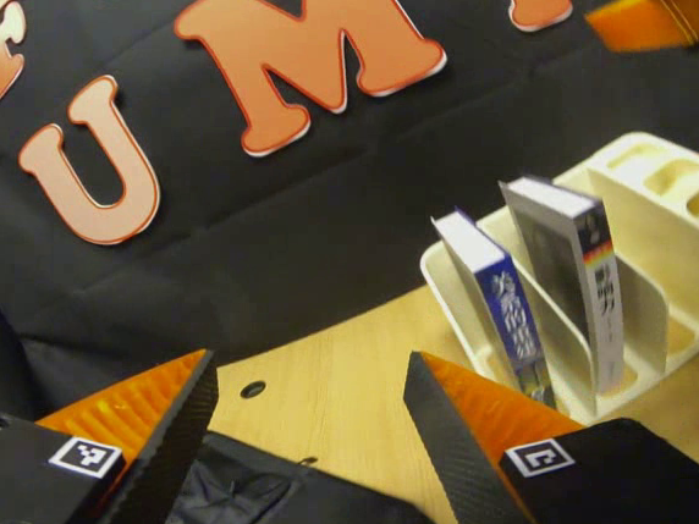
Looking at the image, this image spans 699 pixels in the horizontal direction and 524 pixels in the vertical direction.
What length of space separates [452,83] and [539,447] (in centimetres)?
62.2

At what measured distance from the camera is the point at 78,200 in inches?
24.85

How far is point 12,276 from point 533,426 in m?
1.045

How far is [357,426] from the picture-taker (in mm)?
505

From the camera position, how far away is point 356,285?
2.433ft

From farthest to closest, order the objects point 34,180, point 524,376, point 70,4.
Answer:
1. point 34,180
2. point 70,4
3. point 524,376

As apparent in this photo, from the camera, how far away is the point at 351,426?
51.1 centimetres

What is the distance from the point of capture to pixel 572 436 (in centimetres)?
8.4

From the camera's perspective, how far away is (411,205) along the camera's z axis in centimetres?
67.1

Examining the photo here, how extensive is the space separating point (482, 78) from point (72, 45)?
29.73 inches

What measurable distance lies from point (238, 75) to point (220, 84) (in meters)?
0.037

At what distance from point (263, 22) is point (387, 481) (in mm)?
744

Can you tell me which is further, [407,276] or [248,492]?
[407,276]

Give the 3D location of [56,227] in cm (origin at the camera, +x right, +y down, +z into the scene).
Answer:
(-61.8, -6.0, 66.2)

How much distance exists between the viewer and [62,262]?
2.268ft

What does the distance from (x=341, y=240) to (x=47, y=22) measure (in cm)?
78.5

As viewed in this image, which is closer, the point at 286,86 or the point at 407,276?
the point at 286,86

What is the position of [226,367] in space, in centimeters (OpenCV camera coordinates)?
(-27.1, 28.1, 83.8)

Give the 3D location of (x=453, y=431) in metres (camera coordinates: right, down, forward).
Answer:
(0.034, 0.062, 0.111)

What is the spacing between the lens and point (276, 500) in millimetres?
376

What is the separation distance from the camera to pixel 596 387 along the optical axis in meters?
0.310

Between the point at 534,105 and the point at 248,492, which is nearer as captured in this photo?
the point at 248,492

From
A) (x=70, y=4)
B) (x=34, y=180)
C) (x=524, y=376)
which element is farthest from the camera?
(x=34, y=180)
